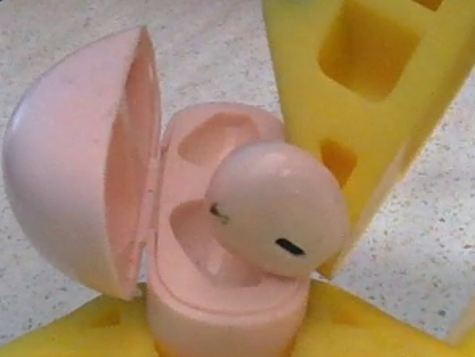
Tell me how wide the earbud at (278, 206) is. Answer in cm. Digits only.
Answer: 1.6
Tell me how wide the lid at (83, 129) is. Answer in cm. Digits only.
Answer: 1.9
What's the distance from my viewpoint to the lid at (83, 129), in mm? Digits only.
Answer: 70
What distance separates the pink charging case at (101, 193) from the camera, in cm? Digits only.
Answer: 6.8
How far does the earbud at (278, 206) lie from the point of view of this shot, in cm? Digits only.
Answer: 6.5
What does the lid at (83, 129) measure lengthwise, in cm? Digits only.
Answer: 2.9
